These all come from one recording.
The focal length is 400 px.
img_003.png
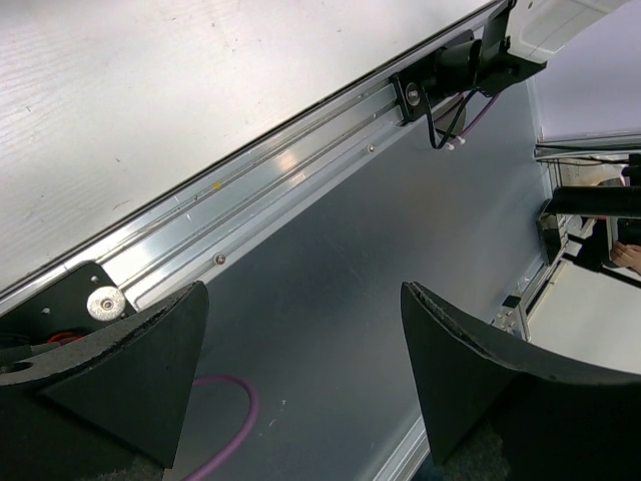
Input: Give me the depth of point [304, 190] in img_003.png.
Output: 17.7 in.
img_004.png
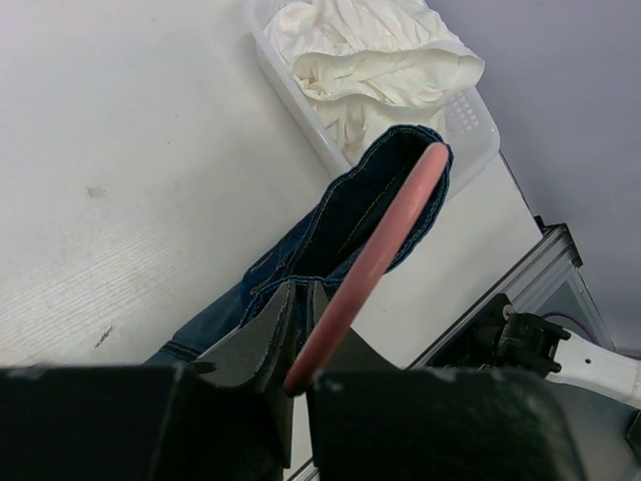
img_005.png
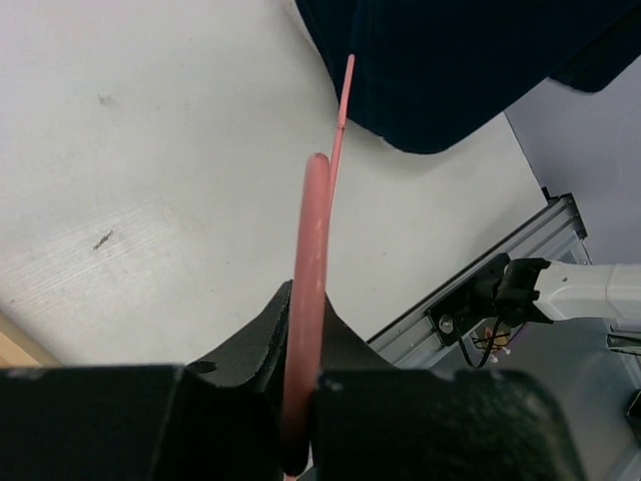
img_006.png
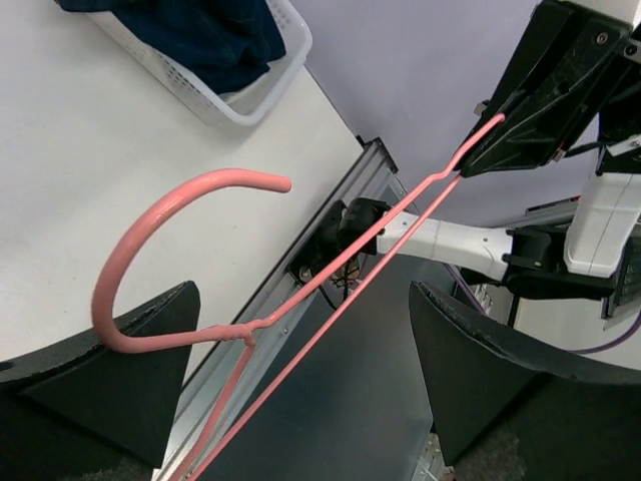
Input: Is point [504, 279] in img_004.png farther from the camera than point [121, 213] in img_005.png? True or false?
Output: True.
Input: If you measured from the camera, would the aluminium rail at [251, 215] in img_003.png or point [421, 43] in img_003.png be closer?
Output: The aluminium rail at [251, 215] in img_003.png.
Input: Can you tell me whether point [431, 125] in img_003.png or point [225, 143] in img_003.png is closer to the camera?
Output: Point [225, 143] in img_003.png.
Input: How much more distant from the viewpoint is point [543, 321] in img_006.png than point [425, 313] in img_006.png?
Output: 100.3 in.
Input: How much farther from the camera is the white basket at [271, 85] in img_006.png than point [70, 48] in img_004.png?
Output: 6.2 in.
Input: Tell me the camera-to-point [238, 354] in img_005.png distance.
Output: 3.2 in.
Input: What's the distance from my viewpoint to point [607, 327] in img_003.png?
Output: 96.0 in.
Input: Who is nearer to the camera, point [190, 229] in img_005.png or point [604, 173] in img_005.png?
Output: Point [190, 229] in img_005.png.
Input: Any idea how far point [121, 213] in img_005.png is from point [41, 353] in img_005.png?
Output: 6.8 in.
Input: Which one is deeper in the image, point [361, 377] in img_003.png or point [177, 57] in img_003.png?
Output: Point [361, 377] in img_003.png.
